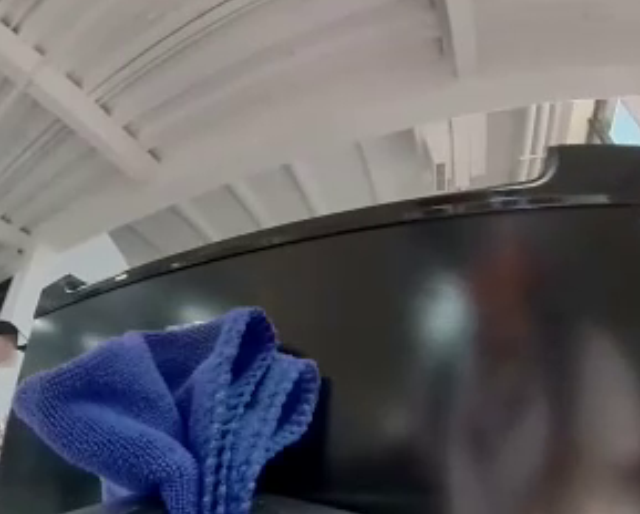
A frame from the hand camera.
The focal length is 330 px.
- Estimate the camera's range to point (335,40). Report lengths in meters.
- Looks like 1.683 meters.
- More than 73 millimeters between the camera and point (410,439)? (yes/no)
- Yes
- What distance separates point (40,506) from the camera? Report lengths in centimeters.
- Its depth is about 10.2 centimeters.
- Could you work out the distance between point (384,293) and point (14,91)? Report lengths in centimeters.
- About 220.7 centimeters apart.
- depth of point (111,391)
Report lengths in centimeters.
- About 7.9 centimeters from the camera.
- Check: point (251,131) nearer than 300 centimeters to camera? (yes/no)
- Yes
